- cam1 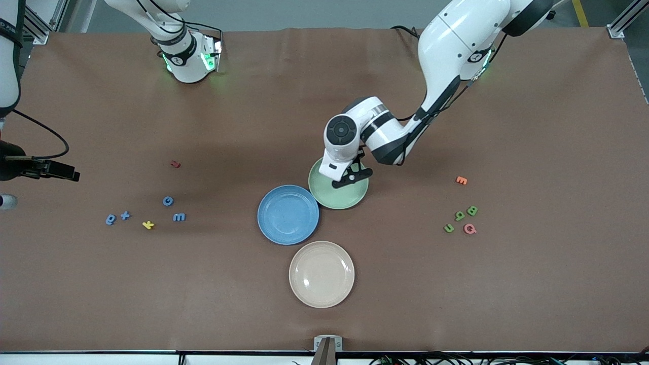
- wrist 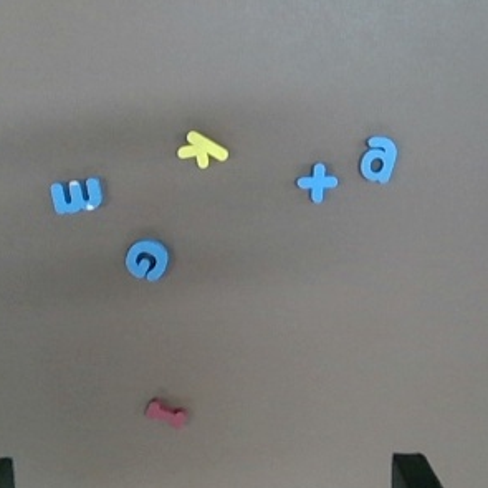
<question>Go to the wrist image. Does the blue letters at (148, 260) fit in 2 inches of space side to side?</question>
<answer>Yes.</answer>
